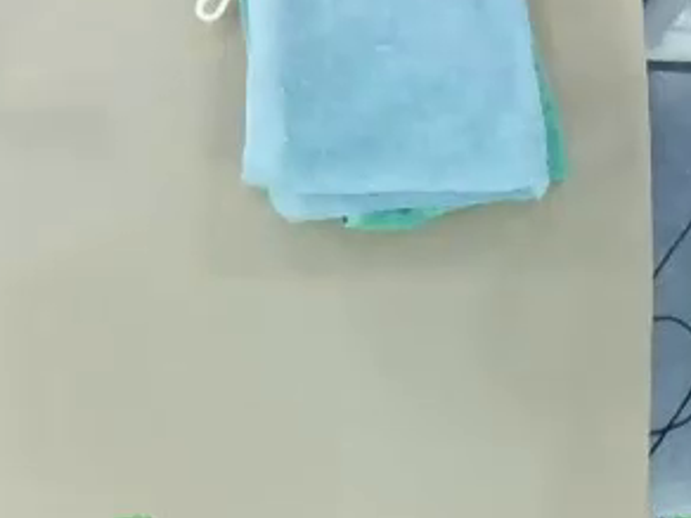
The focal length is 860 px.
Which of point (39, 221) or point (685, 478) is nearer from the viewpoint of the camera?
point (39, 221)

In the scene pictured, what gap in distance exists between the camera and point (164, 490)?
1.774 feet

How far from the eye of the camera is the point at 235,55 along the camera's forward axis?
1.875 ft

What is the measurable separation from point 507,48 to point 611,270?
0.511 ft

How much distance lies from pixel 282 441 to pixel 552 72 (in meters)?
0.298

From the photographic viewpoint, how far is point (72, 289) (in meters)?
0.562

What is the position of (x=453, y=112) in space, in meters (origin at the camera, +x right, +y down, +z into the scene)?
(0.066, -0.091, 0.521)

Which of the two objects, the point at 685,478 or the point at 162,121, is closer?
the point at 162,121

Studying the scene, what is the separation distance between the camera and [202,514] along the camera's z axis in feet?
1.761

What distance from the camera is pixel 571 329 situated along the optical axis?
529mm

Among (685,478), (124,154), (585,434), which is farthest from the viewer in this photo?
(685,478)

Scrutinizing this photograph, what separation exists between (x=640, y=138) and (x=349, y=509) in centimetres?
30.6

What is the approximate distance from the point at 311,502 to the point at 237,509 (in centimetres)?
4.8

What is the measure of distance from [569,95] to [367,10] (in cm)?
14.2

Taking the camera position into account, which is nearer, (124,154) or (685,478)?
(124,154)

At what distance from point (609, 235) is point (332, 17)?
0.741 ft

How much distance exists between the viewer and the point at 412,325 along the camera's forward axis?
53.8 cm

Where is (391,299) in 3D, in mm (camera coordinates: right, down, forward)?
(29, 25, 541)

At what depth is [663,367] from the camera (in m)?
1.372

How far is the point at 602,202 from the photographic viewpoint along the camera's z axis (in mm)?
536

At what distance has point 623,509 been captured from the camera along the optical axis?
512 mm

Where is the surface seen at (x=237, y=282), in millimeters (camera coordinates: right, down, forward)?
(-69, 15, 552)

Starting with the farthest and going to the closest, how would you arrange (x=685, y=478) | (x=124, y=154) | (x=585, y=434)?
(x=685, y=478), (x=124, y=154), (x=585, y=434)
